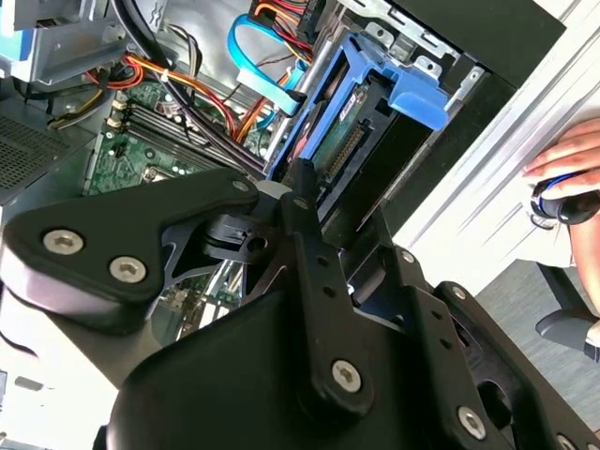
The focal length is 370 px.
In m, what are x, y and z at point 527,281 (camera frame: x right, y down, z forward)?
(1.019, 0.263, 1.642)

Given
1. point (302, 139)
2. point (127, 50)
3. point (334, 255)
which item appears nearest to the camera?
point (334, 255)

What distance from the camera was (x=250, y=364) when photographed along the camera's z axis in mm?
67

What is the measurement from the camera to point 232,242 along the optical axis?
10.9 cm

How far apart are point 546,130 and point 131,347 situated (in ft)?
1.510

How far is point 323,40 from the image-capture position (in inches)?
8.84

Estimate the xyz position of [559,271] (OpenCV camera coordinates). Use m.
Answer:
(0.623, 0.116, 0.879)

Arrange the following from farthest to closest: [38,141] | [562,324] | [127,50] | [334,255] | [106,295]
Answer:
[562,324] > [38,141] > [127,50] > [334,255] > [106,295]

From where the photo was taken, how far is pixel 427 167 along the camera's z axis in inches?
9.17

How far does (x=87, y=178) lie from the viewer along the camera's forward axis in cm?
42.3

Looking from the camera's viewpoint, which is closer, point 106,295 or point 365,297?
point 106,295

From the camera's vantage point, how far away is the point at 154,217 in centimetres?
8.4

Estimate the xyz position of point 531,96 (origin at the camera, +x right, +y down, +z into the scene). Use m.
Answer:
(0.239, -0.131, 0.378)

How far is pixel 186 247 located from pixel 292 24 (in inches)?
6.06

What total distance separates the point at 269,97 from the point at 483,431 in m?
0.175

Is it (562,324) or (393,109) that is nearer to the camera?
(393,109)

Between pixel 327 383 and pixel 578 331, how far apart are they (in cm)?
85.1

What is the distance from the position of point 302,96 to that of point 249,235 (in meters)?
0.120

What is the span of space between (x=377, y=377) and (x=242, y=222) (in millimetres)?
54

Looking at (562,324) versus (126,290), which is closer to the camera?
(126,290)

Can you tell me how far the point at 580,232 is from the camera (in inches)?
22.15

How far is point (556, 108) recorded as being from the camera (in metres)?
0.384

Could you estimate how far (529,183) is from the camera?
427 mm
